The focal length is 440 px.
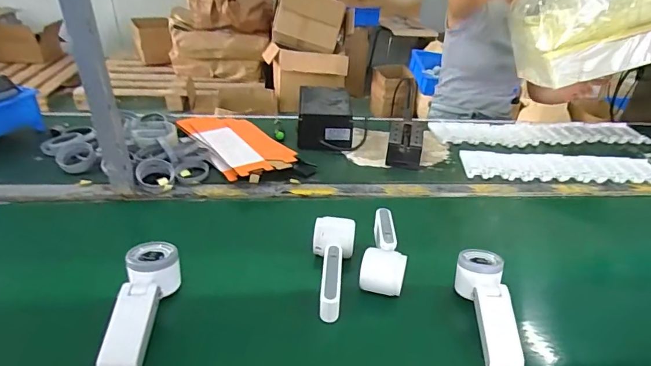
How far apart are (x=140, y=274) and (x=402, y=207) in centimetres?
73.5

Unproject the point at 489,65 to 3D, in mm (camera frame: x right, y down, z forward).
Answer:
(464, -331, 1230)

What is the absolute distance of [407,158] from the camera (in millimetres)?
856

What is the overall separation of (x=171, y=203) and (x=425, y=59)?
7.123 ft

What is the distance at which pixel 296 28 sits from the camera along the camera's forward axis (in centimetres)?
252.6

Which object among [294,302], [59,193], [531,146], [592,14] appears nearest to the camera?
[294,302]

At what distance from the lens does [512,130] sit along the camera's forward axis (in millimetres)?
1027

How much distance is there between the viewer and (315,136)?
0.905 m

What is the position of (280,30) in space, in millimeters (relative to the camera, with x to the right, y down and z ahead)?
(-248, -863, 2601)

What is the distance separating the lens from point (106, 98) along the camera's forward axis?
2.261 ft

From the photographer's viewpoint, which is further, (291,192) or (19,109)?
(19,109)

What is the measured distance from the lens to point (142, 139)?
83.6cm

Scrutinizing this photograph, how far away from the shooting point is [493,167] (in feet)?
2.828

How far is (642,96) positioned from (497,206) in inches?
21.21

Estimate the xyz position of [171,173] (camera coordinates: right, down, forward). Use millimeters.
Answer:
(-270, -15, 802)

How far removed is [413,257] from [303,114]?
521 millimetres

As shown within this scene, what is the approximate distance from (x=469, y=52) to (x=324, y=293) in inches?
38.48

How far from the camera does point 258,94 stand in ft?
7.914

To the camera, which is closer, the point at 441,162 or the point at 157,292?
the point at 157,292

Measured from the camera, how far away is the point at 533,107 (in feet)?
8.066

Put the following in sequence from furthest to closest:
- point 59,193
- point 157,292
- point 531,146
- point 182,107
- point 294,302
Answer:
1. point 182,107
2. point 531,146
3. point 59,193
4. point 294,302
5. point 157,292

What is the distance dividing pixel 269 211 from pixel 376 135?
35.7cm
